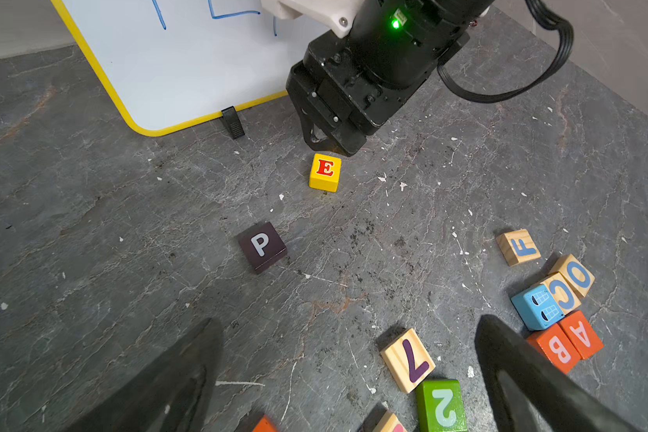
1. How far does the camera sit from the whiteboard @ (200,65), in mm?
about 245 mm
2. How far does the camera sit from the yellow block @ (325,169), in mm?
about 264 mm
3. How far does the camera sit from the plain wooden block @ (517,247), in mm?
about 265 mm
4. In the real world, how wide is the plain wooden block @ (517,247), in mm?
about 34 mm
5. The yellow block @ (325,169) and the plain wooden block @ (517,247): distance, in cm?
about 20.9 cm
